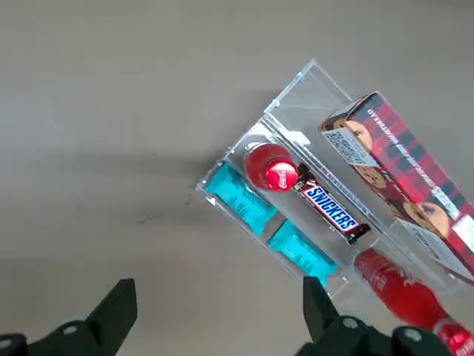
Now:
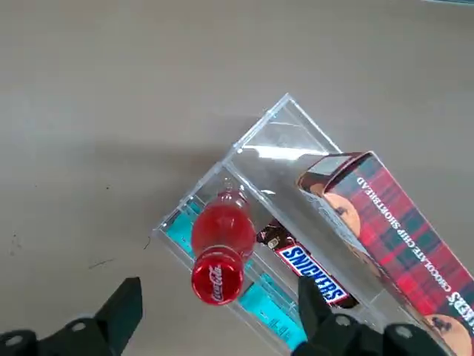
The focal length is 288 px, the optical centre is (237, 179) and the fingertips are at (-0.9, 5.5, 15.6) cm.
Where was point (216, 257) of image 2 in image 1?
[279, 160]
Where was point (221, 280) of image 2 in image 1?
[285, 173]
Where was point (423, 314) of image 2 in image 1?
[415, 203]
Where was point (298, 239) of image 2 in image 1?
[319, 180]
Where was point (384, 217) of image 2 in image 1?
[387, 136]
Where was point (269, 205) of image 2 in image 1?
[299, 150]
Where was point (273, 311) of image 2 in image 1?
[298, 248]
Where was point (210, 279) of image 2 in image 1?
[278, 173]
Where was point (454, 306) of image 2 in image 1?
[436, 196]
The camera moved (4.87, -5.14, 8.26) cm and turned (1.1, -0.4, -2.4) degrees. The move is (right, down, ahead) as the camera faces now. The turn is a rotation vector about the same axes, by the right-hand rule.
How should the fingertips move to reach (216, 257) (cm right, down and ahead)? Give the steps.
In image 1: (279, 160)
Lens distortion: small
With the camera's turn undone = (279, 160) rotated by (-1.1, 0.4, 2.4) degrees = (282, 167)
Shift in y = 167 - 257 = -90 px
Pixels from centre = 167 - 179 = -12 px
Depth = (focal length * move down - pixels from centre * move ahead) / shift = (288 * (-5.14) - (-12) * 8.26) / (-90) = (-1480.32 - (-99.12)) / (-90) = -1381.2 / (-90) = 15.3 cm
Right of the camera = (x - centre x) * depth / focal length = (216 - 237) * 15.3 / 288 = -1.1 cm
Down from the camera = (y - centre y) * depth / focal length = (257 - 179) * 15.3 / 288 = 4.1 cm
From the fingertips = (right, down, depth) - fingertips = (-1.1, 4.1, 15.3) - (-0.9, 5.5, 15.6) = (-0.2, -1.4, -0.3) cm
Between the fingers? maybe
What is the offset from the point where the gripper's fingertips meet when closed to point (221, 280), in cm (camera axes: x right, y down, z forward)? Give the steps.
In image 1: (285, 173)
Lens distortion: small
With the camera's turn undone = (285, 173) rotated by (-1.1, 0.4, 2.4) degrees = (287, 181)
Shift in y = 181 - 280 = -99 px
Pixels from centre = 181 - 179 = 2 px
Depth = (focal length * move down - pixels from centre * move ahead) / shift = (288 * (-5.14) - 2 * 8.26) / (-99) = (-1480.32 - 16.52) / (-99) = -1496.84 / (-99) = 15.1 cm
Right of the camera = (x - centre x) * depth / focal length = (221 - 237) * 15.1 / 288 = -0.8 cm
Down from the camera = (y - centre y) * depth / focal length = (280 - 179) * 15.1 / 288 = 5.3 cm
From the fingertips = (right, down, depth) - fingertips = (-0.8, 5.3, 15.1) - (-0.9, 5.5, 15.6) = (0.1, -0.2, -0.5) cm
Between the fingers? yes
